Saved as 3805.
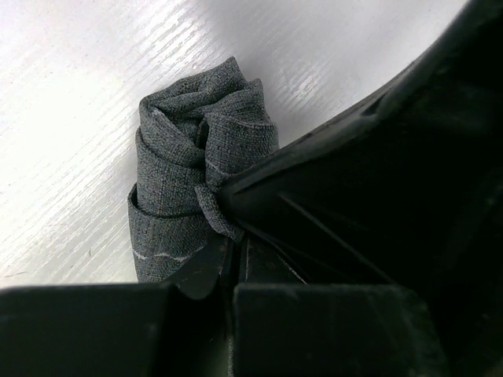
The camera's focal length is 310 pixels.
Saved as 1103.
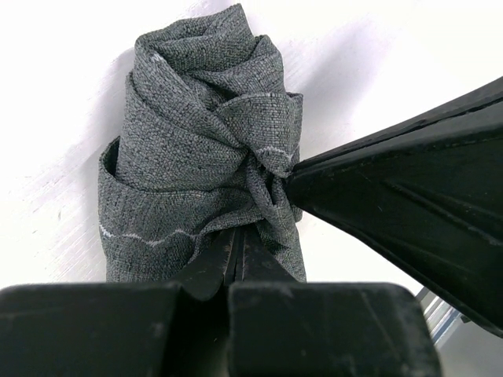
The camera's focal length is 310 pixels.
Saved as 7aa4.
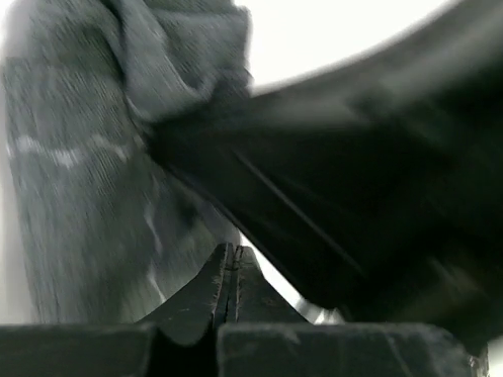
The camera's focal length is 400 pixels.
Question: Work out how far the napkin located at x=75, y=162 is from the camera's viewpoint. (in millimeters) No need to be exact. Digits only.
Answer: 114

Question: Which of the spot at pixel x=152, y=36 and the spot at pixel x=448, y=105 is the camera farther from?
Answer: spot at pixel x=152, y=36

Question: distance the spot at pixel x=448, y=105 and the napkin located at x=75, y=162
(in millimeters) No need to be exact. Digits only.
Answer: 97

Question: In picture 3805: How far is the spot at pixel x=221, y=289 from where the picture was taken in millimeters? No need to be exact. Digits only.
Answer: 72

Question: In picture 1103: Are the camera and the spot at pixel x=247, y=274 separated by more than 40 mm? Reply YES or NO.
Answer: YES

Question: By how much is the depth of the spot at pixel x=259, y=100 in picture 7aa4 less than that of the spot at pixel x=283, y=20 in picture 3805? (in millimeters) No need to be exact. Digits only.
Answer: 29

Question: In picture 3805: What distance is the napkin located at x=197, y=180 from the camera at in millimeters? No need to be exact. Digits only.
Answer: 127

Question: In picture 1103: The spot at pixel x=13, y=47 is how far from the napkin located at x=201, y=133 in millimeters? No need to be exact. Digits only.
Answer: 62

